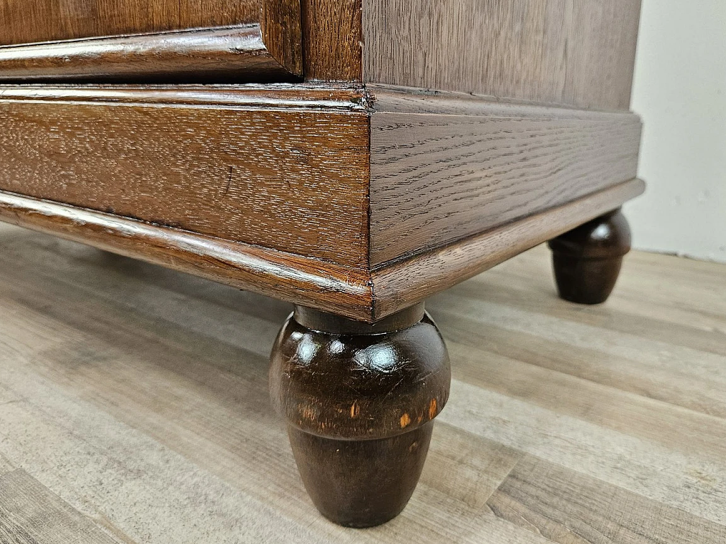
1. Please tell me the depth of the turned bun foot @ (360, 407) as seen from the camera.
Options: 464mm | 692mm
464mm
2. Quick check: width of the turned bun foot @ (360, 407)?
Options: 46mm | 22mm | 96mm
96mm
